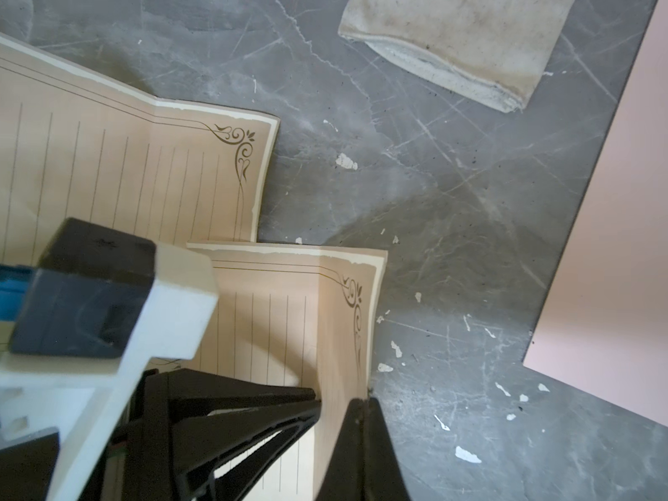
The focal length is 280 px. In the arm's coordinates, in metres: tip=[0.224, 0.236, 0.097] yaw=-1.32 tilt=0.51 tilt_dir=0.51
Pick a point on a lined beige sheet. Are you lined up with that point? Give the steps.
Lined beige sheet: pixel (62, 144)
Where the gripper would land: (380, 340)
Gap right in the picture ≈ -0.209 m
Gap up in the picture ≈ 0.120 m
Picture right, in the arm's axes = (cos(yaw), sin(yaw)) = (cos(-1.32), sin(-1.32)) = (0.248, -0.969)
Picture up, in the arm's axes = (-sin(yaw), cos(yaw)) = (0.969, 0.248)
Move = gap right × picture right + gap up × picture up = -0.209 × (0.248, -0.969) + 0.120 × (0.969, 0.248) = (0.064, 0.232) m
Target = tip + move = (0.224, 0.236) + (0.064, 0.232) = (0.288, 0.468) m
Length of the move = √(0.064² + 0.232²) = 0.241 m
Lined up (within 0.02 m)? 0.241 ≥ 0.02, so no
